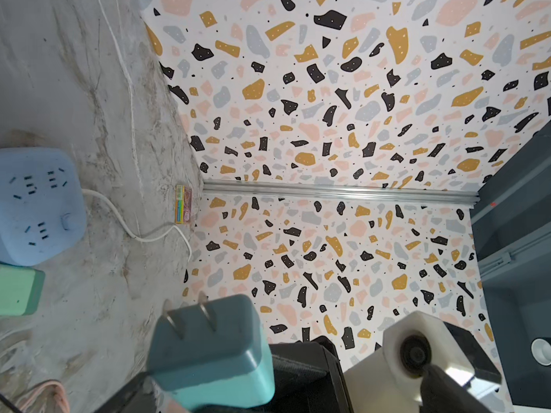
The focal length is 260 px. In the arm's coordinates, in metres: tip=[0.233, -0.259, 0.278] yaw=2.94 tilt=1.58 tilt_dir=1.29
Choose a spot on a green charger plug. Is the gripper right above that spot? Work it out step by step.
Green charger plug: pixel (4, 288)
Where the gripper would land: (230, 381)
Error right in the picture ≈ -0.076 m
Error up in the picture ≈ -0.114 m (measured in the arm's xy plane; from this camera angle, the point appears above the landing spot)
Picture right, in the arm's axes = (cos(yaw), sin(yaw)) = (cos(2.94), sin(2.94)) = (-0.980, 0.200)
Picture up, in the arm's axes = (-sin(yaw), cos(yaw)) = (-0.200, -0.980)
Move = error right * picture right + error up * picture up = -0.076 * (-0.980, 0.200) + (-0.114) * (-0.200, -0.980) = (0.097, 0.097) m
Goal = tip + move = (0.233, -0.259) + (0.097, 0.097) = (0.330, -0.162) m
Distance to move = sqrt(0.097^2 + 0.097^2) = 0.137 m
Lined up (within 0.02 m)? 0.137 >= 0.02, so no
